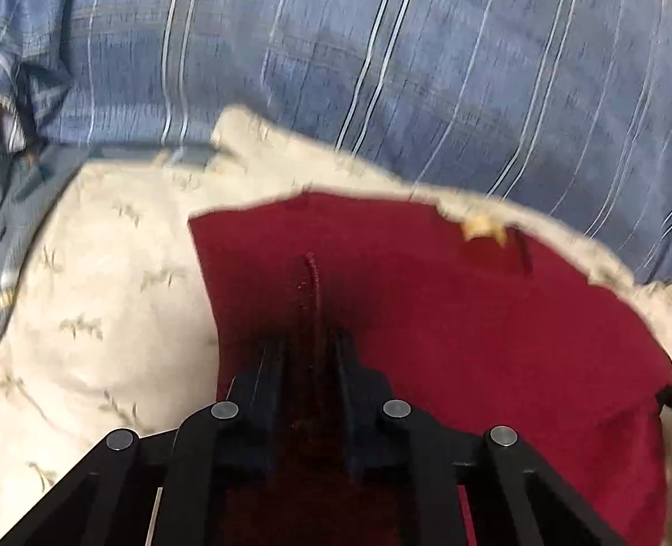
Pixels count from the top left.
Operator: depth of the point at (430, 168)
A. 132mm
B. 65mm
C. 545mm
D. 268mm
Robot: D.
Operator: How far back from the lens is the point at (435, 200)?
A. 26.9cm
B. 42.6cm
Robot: A.
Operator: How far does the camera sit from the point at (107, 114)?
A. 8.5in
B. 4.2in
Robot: A.
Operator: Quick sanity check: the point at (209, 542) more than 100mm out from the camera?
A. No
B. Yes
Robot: A.
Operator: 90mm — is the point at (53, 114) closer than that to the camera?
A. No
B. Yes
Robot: A.
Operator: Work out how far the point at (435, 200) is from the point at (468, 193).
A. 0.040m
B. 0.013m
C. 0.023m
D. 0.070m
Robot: A.
